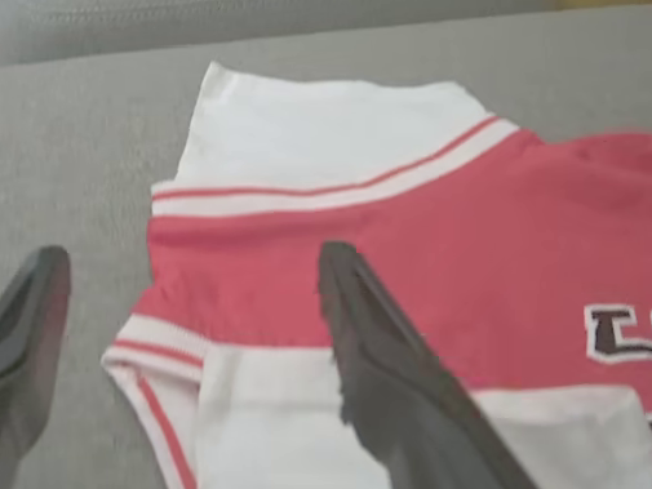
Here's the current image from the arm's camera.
Which one's further back, the surface at <354, 334> or the surface at <570, 236>? Answer in JSON.
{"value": "surface at <570, 236>"}
Which is farther away in this picture, the surface at <212, 462> or the surface at <7, 243>? Answer in JSON.
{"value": "surface at <7, 243>"}
I'd like to know how much farther the surface at <140, 146> is than the surface at <598, 345> from where the camera is. Give it in millimetres. Answer in JSON.
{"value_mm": 56}
distance camera the surface at <212, 240>
Give it in millimetres. Answer in JSON.
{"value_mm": 234}
